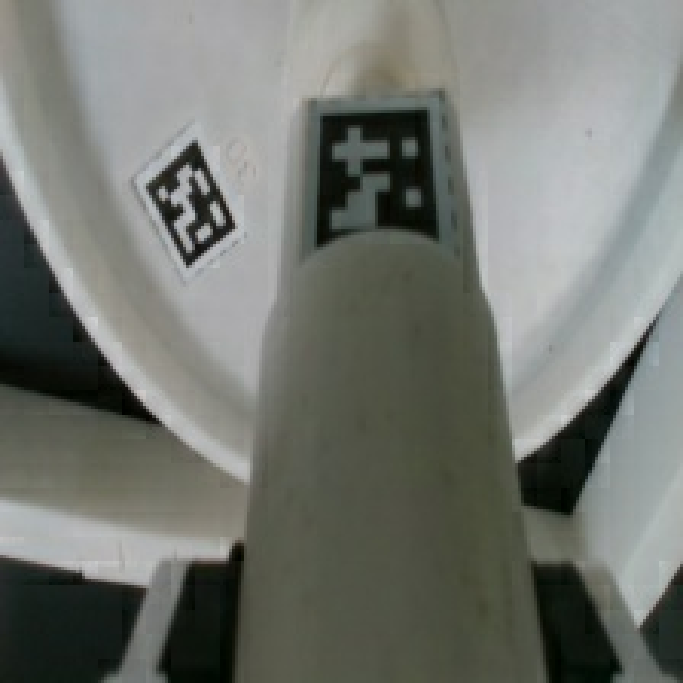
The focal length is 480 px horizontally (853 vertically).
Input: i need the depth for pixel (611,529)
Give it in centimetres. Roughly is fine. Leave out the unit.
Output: 19
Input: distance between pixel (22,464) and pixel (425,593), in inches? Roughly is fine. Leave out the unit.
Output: 7
